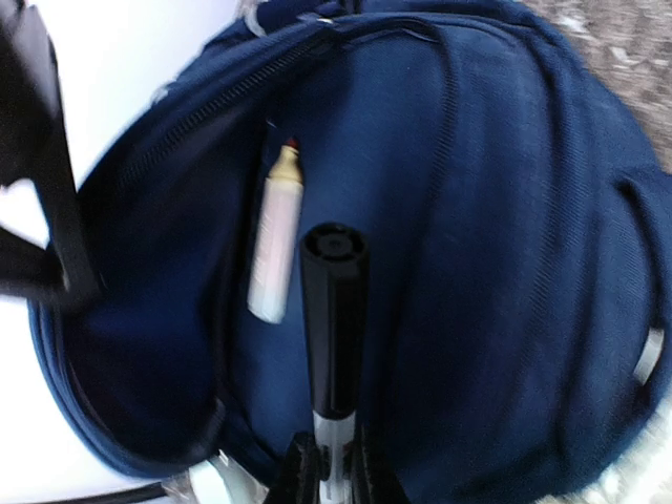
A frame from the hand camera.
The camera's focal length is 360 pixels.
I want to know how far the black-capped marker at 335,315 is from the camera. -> 0.065 metres
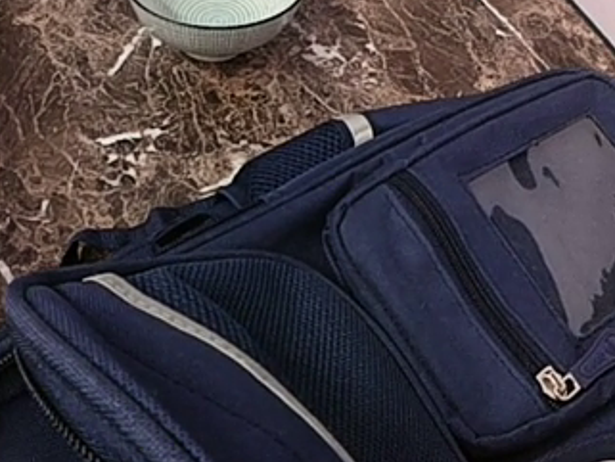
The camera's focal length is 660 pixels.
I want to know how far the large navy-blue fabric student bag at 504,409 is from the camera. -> 0.223 metres
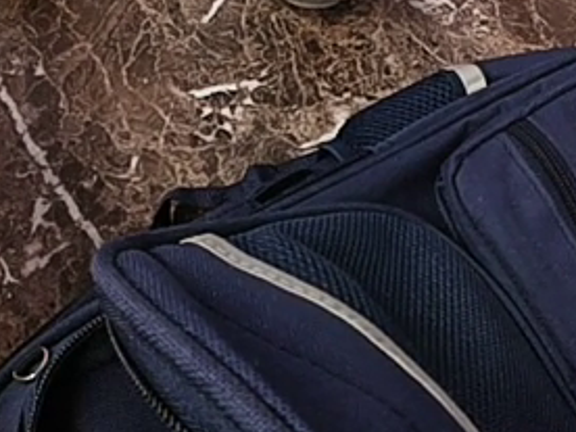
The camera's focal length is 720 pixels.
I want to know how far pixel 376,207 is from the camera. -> 0.233 metres
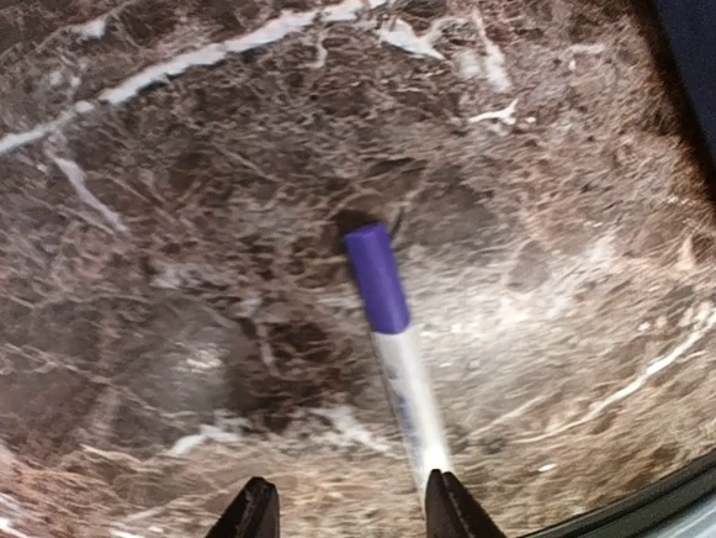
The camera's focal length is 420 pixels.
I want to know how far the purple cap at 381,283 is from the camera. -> 0.117 metres
